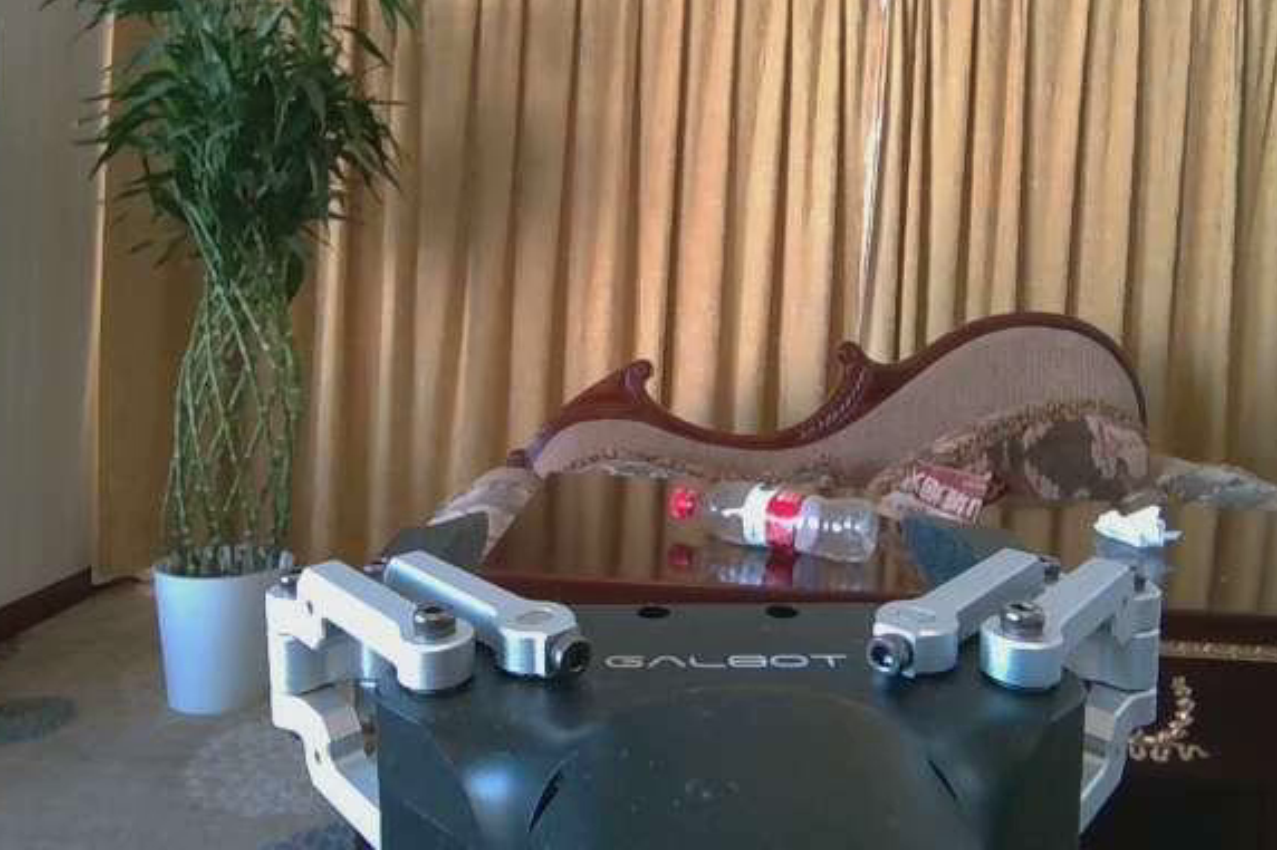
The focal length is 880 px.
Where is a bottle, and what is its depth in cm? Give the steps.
Pixel: (746, 514)
Edge pixels: (670, 499), (877, 534)
Apparent span = √((877 - 670)² + (534 - 499)²) = 210 px
Real span ≈ 21.6 cm
Distance from the camera = focal length · real span / apparent span = 880 · 21.6 / 210 = 90.5 cm
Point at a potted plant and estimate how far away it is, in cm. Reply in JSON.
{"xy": [244, 123], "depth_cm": 209.2}
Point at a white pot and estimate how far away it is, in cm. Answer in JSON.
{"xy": [210, 616], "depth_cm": 211.5}
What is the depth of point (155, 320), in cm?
290.3
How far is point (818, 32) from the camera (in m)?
2.88
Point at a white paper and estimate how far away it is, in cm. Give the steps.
Pixel: (1144, 527)
Edge pixels: (1095, 527), (1164, 527)
Apparent span = 1164 - 1095 = 69 px
Real span ≈ 7.3 cm
Distance from the camera = focal length · real span / apparent span = 880 · 7.3 / 69 = 93.1 cm
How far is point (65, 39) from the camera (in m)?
2.66
